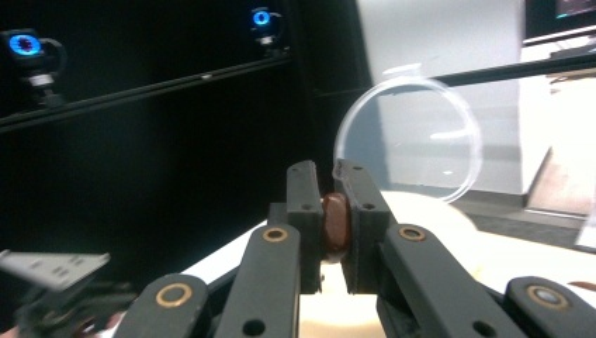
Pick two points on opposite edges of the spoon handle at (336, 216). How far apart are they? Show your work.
Physical span ≈ 1.7 cm
Opposite edges: (336, 192), (336, 252)
Apparent span = 252 - 192 = 60 px
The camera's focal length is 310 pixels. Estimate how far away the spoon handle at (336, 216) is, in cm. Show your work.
Distance = focal length · physical span / apparent span = 310 · 1.7 / 60 = 8.8 cm
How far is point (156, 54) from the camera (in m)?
1.135
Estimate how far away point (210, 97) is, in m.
1.289
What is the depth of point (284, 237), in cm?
7.0
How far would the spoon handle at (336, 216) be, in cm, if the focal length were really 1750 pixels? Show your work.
Distance = focal length · physical span / apparent span = 1750 · 1.7 / 60 = 49.6 cm
